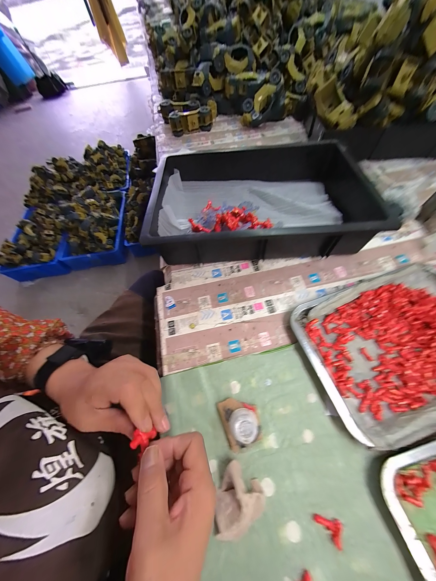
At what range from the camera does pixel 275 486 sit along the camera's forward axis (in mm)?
245

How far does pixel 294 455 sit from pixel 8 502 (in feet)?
0.981

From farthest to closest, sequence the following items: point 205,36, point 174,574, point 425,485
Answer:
point 205,36 → point 425,485 → point 174,574

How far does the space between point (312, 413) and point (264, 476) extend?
0.346 feet

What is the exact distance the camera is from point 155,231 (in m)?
0.374

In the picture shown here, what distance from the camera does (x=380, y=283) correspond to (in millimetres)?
347

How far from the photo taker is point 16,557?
13.7cm

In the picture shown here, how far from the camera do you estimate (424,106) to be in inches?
18.81

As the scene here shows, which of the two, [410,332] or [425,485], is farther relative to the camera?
[410,332]

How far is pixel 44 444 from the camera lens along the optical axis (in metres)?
0.191

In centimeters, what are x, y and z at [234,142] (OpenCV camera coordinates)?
(6.0, -55.7, 70.2)

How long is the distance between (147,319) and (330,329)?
0.392m

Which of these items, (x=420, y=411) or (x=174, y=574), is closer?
(x=174, y=574)

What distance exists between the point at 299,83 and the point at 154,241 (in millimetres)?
926

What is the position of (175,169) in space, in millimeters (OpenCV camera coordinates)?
(-112, -316, 490)

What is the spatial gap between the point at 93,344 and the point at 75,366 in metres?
0.050

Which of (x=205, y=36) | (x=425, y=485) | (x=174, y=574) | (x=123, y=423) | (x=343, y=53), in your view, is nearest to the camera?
(x=174, y=574)

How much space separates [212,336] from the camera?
338mm

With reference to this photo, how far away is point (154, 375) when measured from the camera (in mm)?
236

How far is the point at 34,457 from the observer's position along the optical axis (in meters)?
0.180

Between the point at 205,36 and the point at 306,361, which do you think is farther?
the point at 205,36

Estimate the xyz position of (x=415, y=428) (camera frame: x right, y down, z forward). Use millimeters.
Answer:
(261, 183, 248)

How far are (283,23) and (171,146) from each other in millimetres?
680
